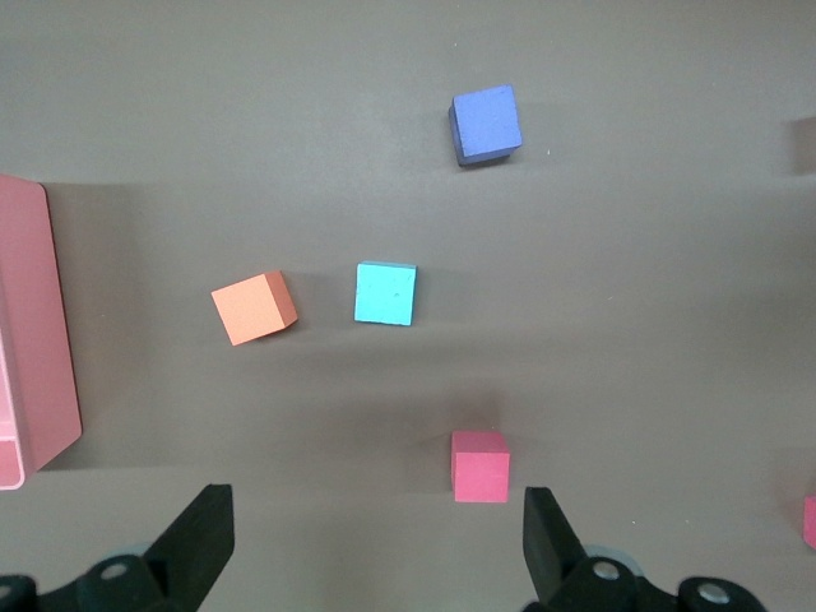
<question>Sweeping the resting block near (256, 306) away from the blue block near (482, 115) means moving it which way in the image, right or left? Return JSON.</question>
<answer>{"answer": "left"}</answer>
<question>To slide the resting block near (256, 306) away from the centre of the photo, which side of it should I push, right or left? Return JSON.</question>
<answer>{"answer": "right"}</answer>
<question>Once the picture is rotated 180 degrees, which would have the smaller top-origin y pixel value, the blue block near (482, 115) or the resting block near (256, 306)? Return JSON.</question>
<answer>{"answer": "the resting block"}</answer>
